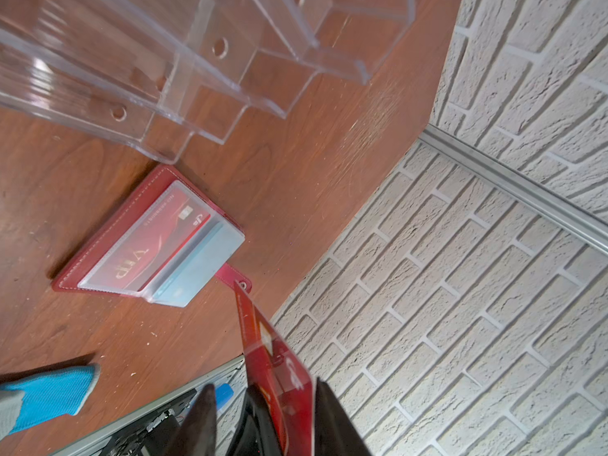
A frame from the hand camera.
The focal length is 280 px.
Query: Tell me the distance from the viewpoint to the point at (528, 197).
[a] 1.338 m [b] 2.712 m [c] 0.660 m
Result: [c] 0.660 m
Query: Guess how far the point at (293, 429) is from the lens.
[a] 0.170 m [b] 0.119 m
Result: [b] 0.119 m
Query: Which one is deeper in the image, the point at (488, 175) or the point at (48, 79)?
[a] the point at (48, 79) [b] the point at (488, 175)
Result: [b] the point at (488, 175)
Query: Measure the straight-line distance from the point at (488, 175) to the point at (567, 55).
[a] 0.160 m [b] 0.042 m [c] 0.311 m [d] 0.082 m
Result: [c] 0.311 m
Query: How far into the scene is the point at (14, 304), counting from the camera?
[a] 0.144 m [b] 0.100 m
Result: [a] 0.144 m
